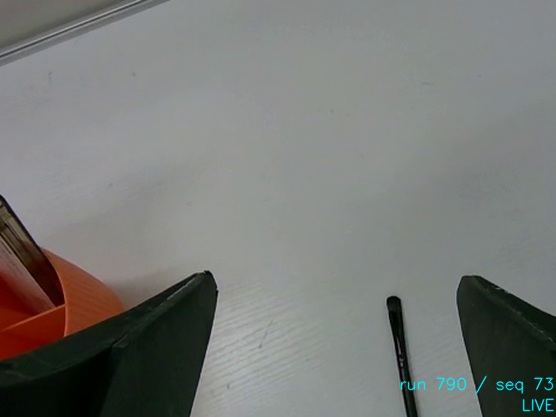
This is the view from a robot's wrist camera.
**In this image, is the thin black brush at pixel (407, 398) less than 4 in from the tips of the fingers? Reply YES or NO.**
NO

